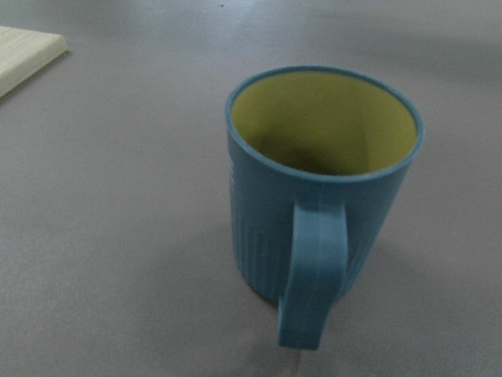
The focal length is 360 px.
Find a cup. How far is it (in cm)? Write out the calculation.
Position in the image: (325, 140)
Endpoints: (247, 282), (349, 71)
Size in pixels = sqrt((349 - 247)**2 + (282 - 71)**2) = 234 px
Real size ~ 11.9 cm
Distance from the camera = focal length * real size / size in pixels = 360 * 11.9 / 234 = 18.3 cm
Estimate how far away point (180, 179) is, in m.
0.260
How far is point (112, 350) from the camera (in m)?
0.176
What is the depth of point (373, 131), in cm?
18.1
